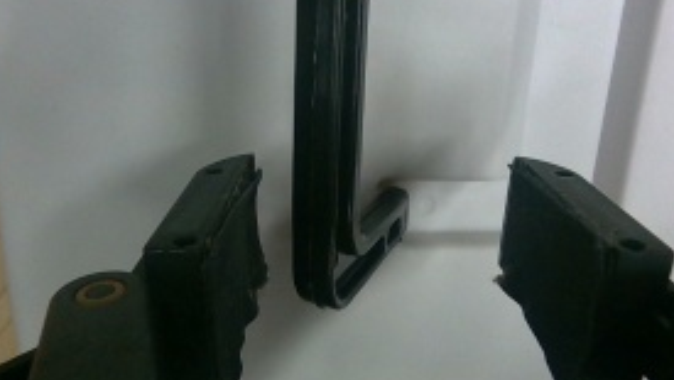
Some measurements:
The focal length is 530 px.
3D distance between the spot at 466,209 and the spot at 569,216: 0.053 meters
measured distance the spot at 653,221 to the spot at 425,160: 0.064 meters
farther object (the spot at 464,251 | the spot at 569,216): The spot at 464,251
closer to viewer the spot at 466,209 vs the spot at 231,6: The spot at 231,6
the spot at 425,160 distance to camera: 0.129 meters
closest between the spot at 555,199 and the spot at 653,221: The spot at 555,199
